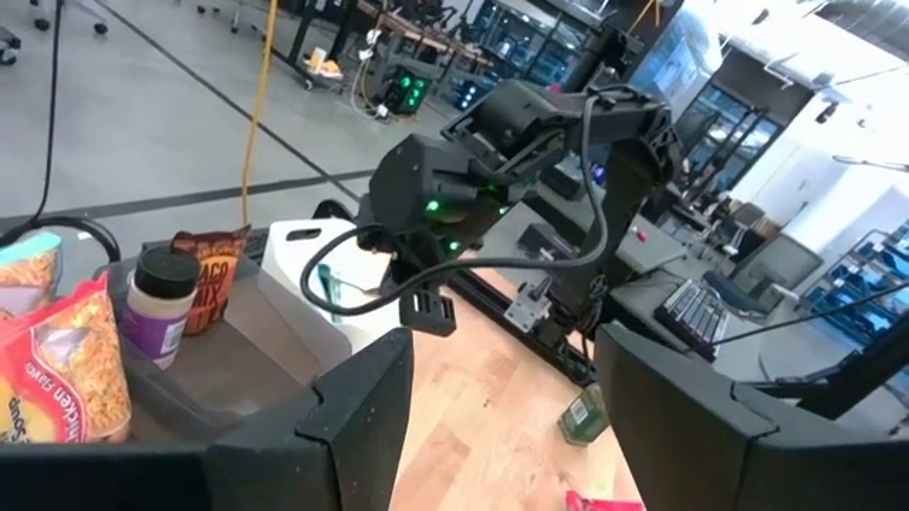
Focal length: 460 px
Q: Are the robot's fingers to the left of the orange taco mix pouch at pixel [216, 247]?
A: No
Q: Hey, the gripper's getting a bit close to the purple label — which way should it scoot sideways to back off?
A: Right
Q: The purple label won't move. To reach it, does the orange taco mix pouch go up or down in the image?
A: Down
